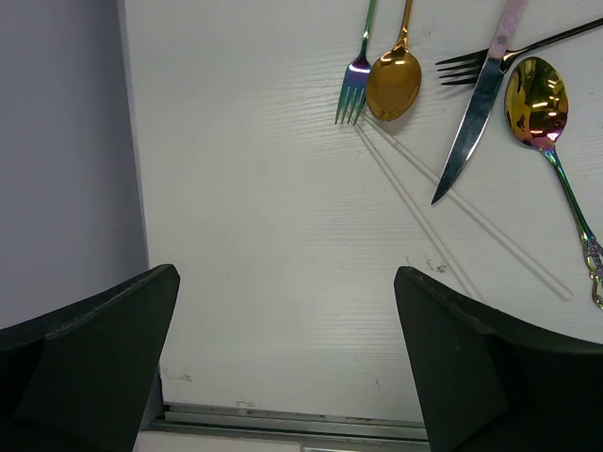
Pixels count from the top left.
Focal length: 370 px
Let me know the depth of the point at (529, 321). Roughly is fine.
12 in
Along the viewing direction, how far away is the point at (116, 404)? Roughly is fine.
4 in
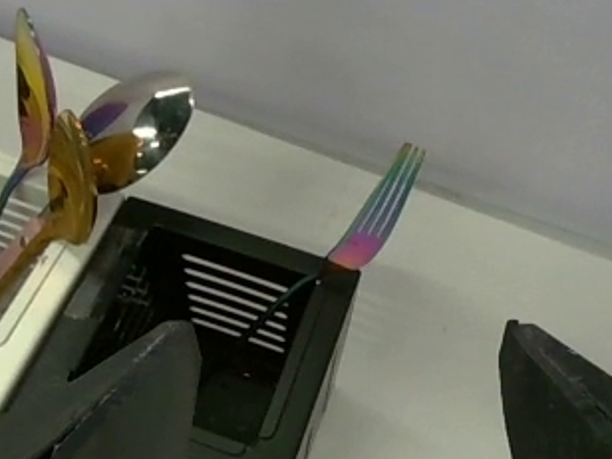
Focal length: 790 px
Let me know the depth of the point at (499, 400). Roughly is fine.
17 in
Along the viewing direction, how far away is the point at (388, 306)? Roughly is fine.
18 in
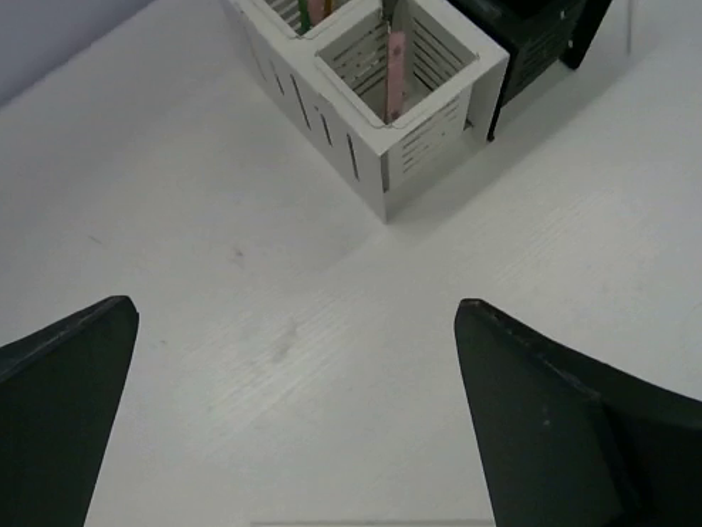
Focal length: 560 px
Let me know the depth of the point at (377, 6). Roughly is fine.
14 in
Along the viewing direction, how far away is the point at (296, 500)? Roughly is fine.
16 in
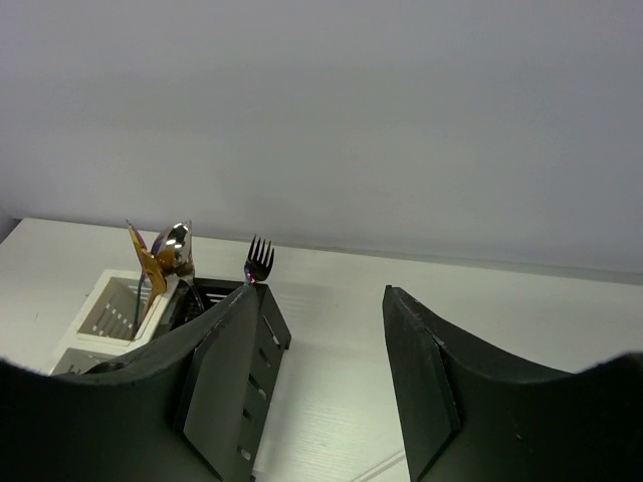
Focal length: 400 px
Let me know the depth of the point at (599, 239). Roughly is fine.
19 in
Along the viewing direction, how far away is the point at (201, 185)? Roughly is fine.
23 in
